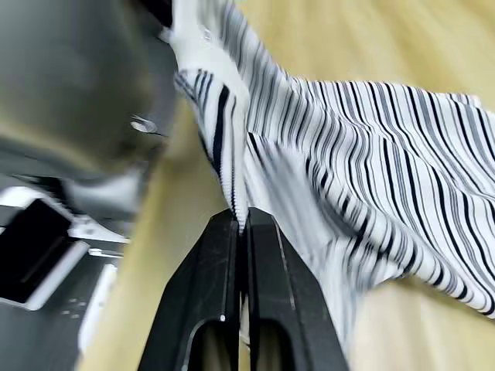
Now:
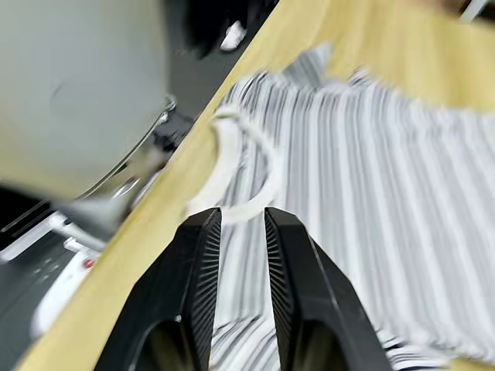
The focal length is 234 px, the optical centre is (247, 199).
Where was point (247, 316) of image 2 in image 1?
hidden
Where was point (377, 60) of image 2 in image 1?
[326, 21]
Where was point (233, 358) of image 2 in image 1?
hidden
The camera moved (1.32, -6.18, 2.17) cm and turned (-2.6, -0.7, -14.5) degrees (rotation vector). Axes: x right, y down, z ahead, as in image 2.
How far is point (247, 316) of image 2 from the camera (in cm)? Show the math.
Same point in image 1: hidden, so can't triangulate
Depth ≈ 17.7 cm
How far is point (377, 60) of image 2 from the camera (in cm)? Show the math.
Same point in image 1: (326, 21)
Lens distortion: small
Corrected for the turn = (326, 21) rotated by (2.6, 0.7, 14.5) degrees = (377, 30)
Parallax in y = 30 − 60 = -30 px
Pixels from centre = 30 − 199 = -169 px
Depth = (focal length × move down − pixels from centre × move ahead) / parallax = (234 × (-6.18) − (-169) × 2.17) / (-30) = (-1446.12 − (-366.73)) / (-30) = -1079.39 / (-30) = 36.0 cm
